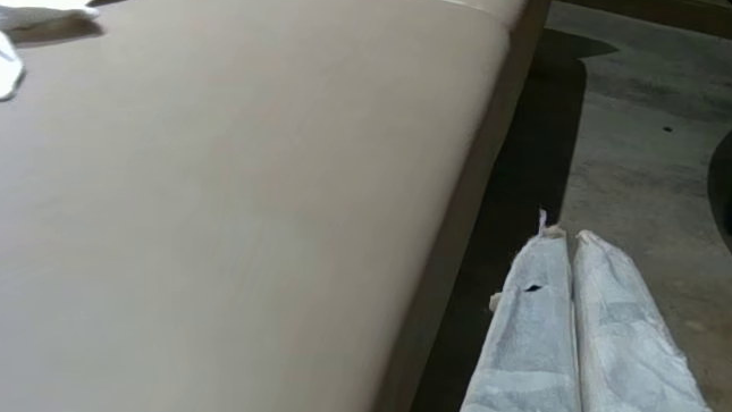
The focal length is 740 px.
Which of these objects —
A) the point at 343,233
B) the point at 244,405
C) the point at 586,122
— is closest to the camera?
the point at 244,405

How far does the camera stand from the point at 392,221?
1.713 ft

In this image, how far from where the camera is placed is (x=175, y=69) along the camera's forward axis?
660 millimetres

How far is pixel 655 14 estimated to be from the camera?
2027 millimetres

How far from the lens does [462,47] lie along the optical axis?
764 mm

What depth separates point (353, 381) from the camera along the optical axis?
1.367ft

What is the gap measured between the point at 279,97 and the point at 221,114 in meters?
0.05

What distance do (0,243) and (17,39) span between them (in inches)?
10.34

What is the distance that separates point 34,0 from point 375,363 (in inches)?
17.75

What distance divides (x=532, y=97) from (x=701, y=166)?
0.39 metres

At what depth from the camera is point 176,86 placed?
0.64 metres

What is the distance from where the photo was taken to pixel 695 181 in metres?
1.37

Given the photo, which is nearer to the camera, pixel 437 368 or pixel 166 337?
pixel 166 337

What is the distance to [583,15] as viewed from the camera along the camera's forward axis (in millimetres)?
1979

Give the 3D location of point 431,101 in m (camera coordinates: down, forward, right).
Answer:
(-0.090, 0.660, 0.060)

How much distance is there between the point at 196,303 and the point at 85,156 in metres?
0.17

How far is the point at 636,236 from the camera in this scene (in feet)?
3.98

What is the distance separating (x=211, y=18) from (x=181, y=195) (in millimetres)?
283

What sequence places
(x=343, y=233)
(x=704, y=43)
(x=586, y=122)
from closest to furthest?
(x=343, y=233), (x=586, y=122), (x=704, y=43)

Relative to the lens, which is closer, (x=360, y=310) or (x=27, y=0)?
(x=360, y=310)

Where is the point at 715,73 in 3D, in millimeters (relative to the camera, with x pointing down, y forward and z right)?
(-333, 1747, 862)

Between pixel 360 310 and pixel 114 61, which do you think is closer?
pixel 360 310

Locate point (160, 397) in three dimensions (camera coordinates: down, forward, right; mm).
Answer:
(99, 389, -103)
